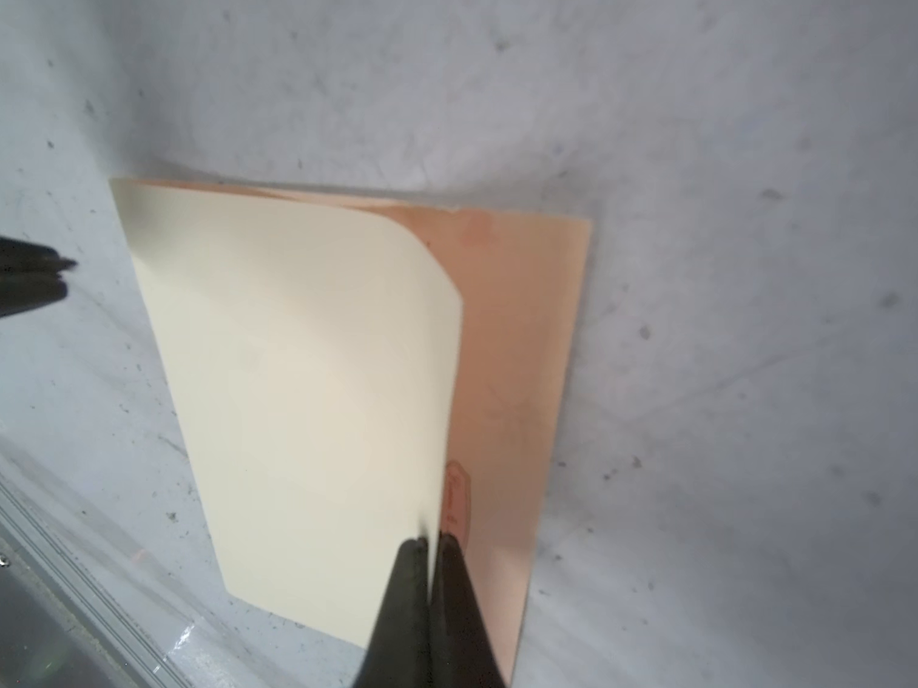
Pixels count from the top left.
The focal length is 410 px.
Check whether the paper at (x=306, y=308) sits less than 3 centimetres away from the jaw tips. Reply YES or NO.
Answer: NO.
